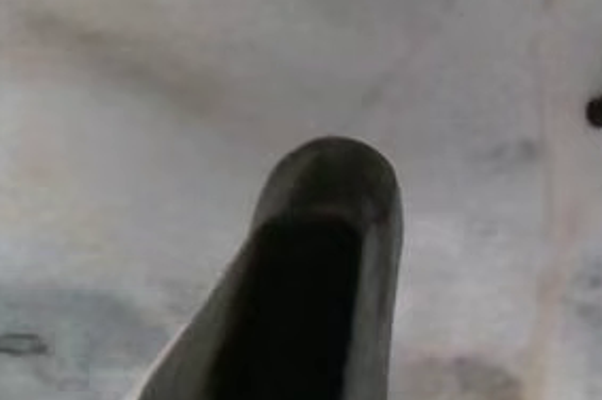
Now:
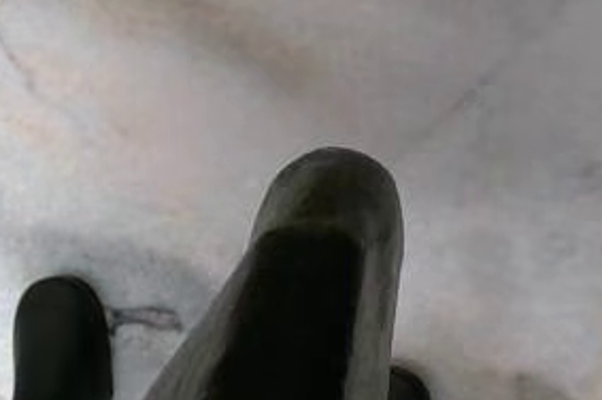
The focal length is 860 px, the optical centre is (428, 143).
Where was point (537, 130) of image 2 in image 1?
[445, 120]
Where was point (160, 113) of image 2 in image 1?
[70, 150]
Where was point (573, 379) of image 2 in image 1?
[511, 355]
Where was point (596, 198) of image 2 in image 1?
[510, 178]
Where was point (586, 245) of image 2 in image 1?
[506, 224]
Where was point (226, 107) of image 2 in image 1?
[136, 136]
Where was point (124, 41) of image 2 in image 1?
[24, 83]
